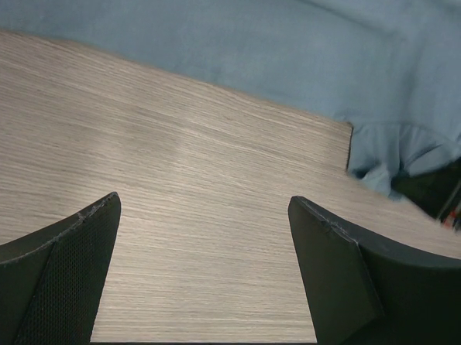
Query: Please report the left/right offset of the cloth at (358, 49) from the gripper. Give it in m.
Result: Right: 0.175 m
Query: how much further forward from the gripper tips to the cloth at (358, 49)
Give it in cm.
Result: 24.5 cm
